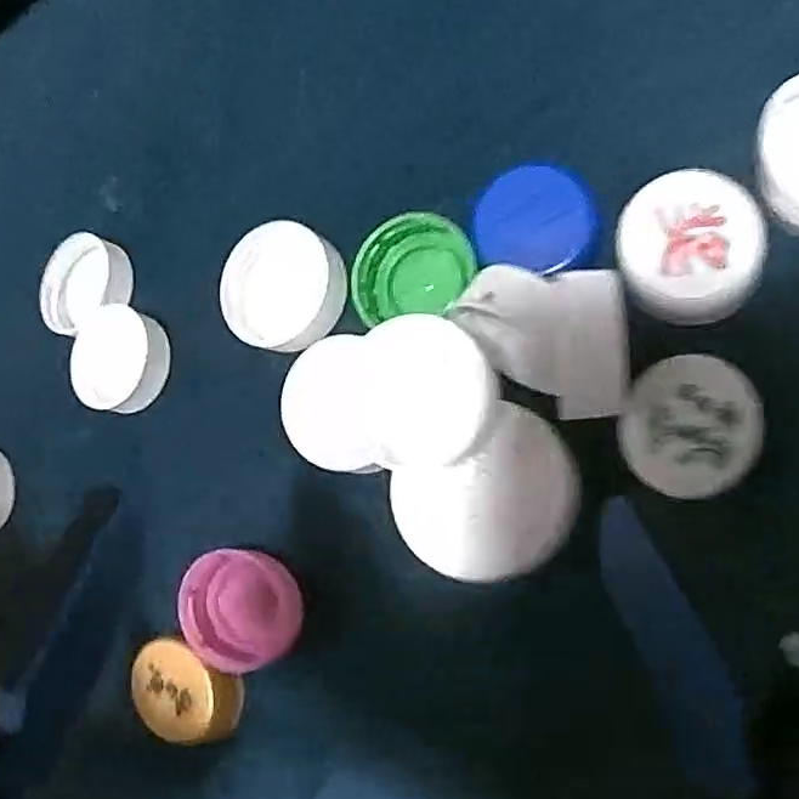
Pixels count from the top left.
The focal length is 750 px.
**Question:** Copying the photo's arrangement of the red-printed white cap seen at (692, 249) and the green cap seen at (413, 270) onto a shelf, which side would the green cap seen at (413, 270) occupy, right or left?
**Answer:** left

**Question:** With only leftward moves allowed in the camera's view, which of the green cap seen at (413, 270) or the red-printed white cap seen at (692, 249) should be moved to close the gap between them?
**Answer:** the red-printed white cap

